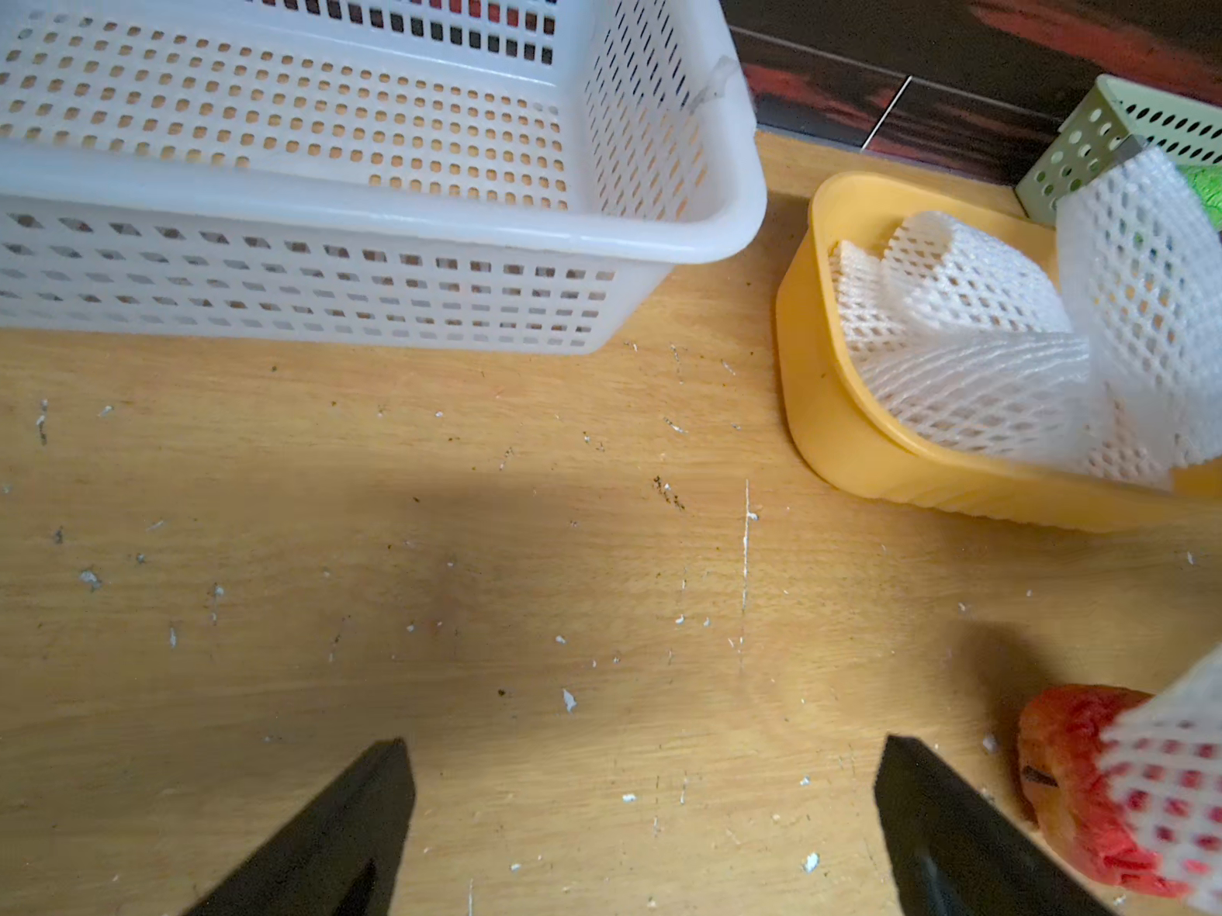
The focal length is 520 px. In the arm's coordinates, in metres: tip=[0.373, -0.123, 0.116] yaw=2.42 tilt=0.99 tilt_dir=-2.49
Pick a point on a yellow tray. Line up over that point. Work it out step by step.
Yellow tray: pixel (867, 454)
Where the gripper would land: (550, 770)
Gap right in the picture ≈ 0.128 m
Gap up in the picture ≈ 0.117 m
Picture right, in the arm's axes = (cos(yaw), sin(yaw)) = (cos(2.42), sin(2.42)) = (-0.751, 0.661)
Picture up, in the arm's axes = (-sin(yaw), cos(yaw)) = (-0.661, -0.751)
Move = gap right · picture right + gap up · picture up = 0.128 · (-0.751, 0.661) + 0.117 · (-0.661, -0.751) = (-0.173, -0.003) m
Goal = tip + move = (0.373, -0.123) + (-0.173, -0.003) = (0.200, -0.126) m
Distance to move = √((-0.173)² + (-0.003)²) = 0.173 m
Lined up to begin with (within 0.02 m)? 0.173 ≥ 0.02, so no
